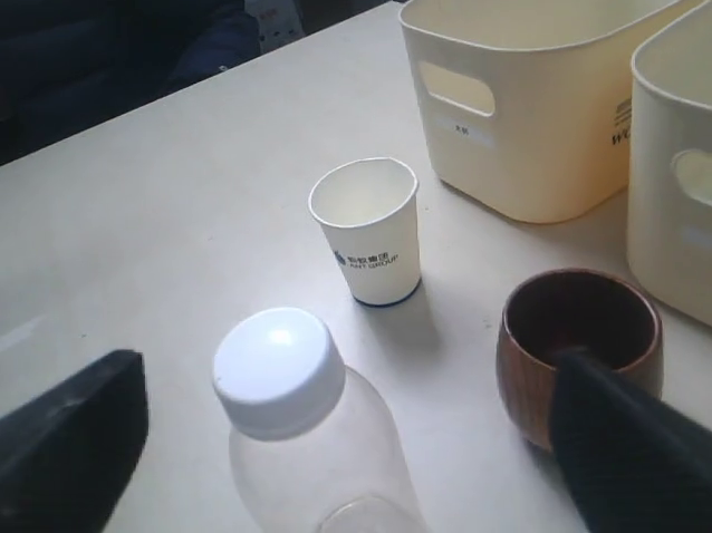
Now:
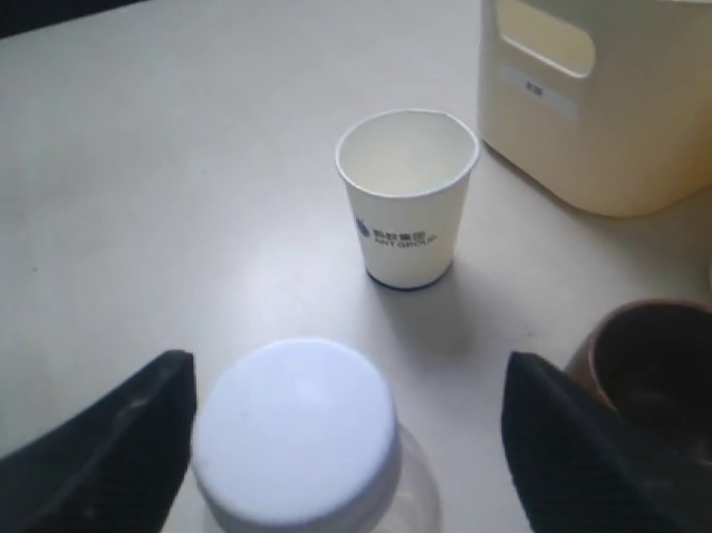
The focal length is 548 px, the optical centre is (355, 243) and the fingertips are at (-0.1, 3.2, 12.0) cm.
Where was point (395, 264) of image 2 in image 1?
[372, 284]
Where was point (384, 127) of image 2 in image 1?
[345, 176]
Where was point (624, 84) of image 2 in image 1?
[519, 116]
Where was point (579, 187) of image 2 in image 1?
[513, 203]
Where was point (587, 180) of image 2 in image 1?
[516, 195]
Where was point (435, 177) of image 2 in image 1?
[388, 207]
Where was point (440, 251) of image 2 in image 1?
[406, 268]
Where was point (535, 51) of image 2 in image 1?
[454, 101]
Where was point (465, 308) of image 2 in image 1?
[435, 313]
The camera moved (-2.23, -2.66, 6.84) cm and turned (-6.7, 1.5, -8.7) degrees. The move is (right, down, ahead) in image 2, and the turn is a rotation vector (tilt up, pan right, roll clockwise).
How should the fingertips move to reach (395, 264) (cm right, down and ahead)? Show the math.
Match in image 1: (372, 284)
Lens distortion: small
With the camera's turn undone = (372, 284) rotated by (6.7, -1.5, 8.7) degrees = (356, 221)
Disparity in y = 221 − 264 = -43 px
Pixels from centre = 221 − 243 = -22 px
Depth = (focal length × move down − pixels from centre × move ahead) ÷ disparity = (548 × (-2.66) − (-22) × 6.84) ÷ (-43) = (-1457.68 − (-150.48)) ÷ (-43) = -1307.2 ÷ (-43) = 30.4 cm
Right of the camera = (x − centre x) × depth ÷ focal length = (395 − 355) × 30.4 ÷ 548 = 2.2 cm
Down from the camera = (y − centre y) × depth ÷ focal length = (264 − 243) × 30.4 ÷ 548 = 1.2 cm
From the fingertips = (right, down, depth) − fingertips = (2.2, 1.2, 30.4) − (-0.1, 3.2, 12.0) = (2.3, -2.0, 18.4) cm
Would closing now pinch that exact spot? no
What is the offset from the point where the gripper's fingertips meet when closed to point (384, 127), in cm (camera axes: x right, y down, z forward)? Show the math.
Match in image 1: (345, 176)
Lens distortion: small
With the camera's turn undone = (345, 176) rotated by (6.7, -1.5, 8.7) degrees = (346, 108)
Disparity in x = 346 − 384 = -38 px
Pixels from centre = 346 − 355 = -9 px
Depth = (focal length × move right − pixels from centre × move ahead) ÷ disparity = (548 × (-2.23) − (-9) × 6.84) ÷ (-38) = (-1222.04 − (-61.56)) ÷ (-38) = -1160.48 ÷ (-38) = 30.5 cm
Right of the camera = (x − centre x) × depth ÷ focal length = (384 − 355) × 30.5 ÷ 548 = 1.6 cm
Down from the camera = (y − centre y) × depth ÷ focal length = (127 − 243) × 30.5 ÷ 548 = -6.5 cm
From the fingertips = (right, down, depth) − fingertips = (1.6, -6.5, 30.5) − (-0.1, 3.2, 12.0) = (1.7, -9.7, 18.5) cm
Would closing now pinch that exact spot? no
